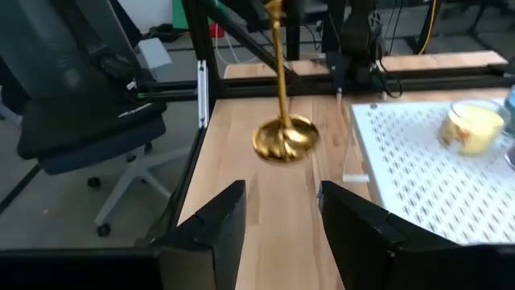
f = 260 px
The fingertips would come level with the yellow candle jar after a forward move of 17 cm.
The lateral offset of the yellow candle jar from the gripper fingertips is 22 cm right.
